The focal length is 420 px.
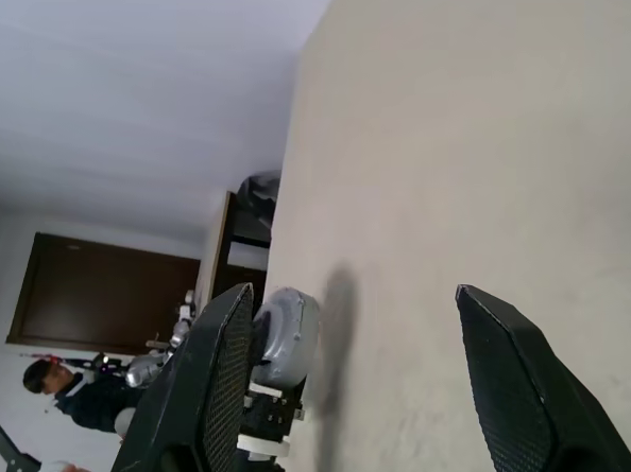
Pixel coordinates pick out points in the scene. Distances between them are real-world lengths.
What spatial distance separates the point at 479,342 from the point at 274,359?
256 mm

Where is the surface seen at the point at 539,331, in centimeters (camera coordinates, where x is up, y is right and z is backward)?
(-1.8, 4.3, -8.0)

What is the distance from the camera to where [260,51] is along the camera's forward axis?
0.811 m

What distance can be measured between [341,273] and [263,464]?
176mm

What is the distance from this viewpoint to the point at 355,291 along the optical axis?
0.365m

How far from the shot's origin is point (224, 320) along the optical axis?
0.274ft

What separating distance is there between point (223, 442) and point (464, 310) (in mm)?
61

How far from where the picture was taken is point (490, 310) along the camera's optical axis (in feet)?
0.287

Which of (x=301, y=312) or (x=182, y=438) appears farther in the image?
(x=301, y=312)

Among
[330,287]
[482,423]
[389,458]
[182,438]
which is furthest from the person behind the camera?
[330,287]

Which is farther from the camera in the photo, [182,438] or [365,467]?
[365,467]

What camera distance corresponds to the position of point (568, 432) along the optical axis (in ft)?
0.212

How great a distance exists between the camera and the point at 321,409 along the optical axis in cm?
37.9

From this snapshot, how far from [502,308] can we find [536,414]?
0.024 m

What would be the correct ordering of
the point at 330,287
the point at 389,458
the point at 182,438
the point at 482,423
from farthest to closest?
1. the point at 330,287
2. the point at 389,458
3. the point at 482,423
4. the point at 182,438

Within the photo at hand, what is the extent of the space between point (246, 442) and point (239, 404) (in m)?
0.265

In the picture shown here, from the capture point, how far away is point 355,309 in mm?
358

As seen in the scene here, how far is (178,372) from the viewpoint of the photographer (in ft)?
0.234

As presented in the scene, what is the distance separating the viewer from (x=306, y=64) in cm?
77.3

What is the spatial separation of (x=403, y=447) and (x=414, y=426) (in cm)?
1.7

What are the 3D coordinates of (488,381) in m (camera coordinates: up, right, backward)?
(-0.030, 0.035, -0.085)

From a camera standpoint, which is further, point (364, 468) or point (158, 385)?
point (364, 468)

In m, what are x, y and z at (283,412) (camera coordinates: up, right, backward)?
(-0.140, -0.026, -0.330)
